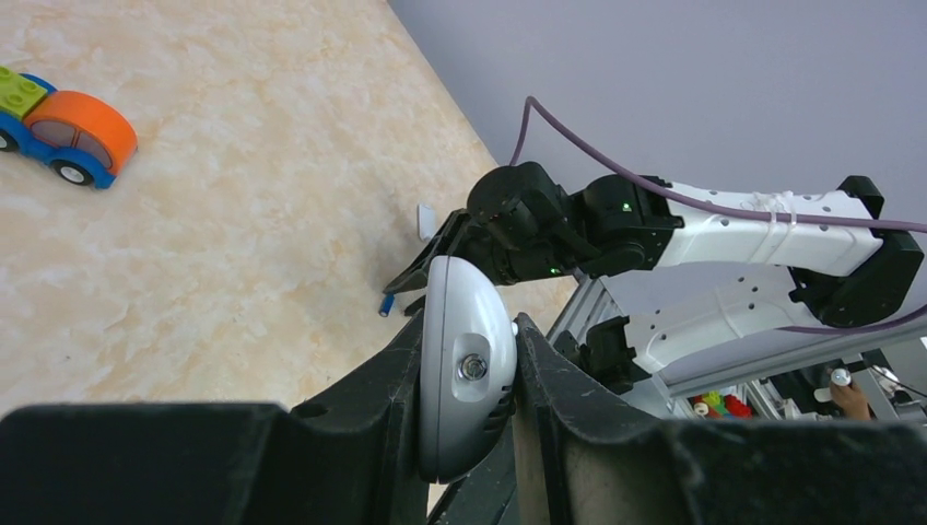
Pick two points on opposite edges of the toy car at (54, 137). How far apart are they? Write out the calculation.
True size ≈ 5.9 cm
Edges: (43, 162), (75, 92)
Size in pixels = √((75 - 43)² + (162 - 92)²) = 77 px
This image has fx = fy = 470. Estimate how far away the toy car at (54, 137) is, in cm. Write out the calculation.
Distance from the camera = focal length × true size / size in pixels = 470 × 5.9 / 77 = 36.0 cm
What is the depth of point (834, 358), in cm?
76.8
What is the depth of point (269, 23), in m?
0.608
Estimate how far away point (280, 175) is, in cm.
51.9
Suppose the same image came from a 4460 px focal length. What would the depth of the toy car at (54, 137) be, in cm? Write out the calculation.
Distance from the camera = focal length × true size / size in pixels = 4460 × 5.9 / 77 = 341.7 cm
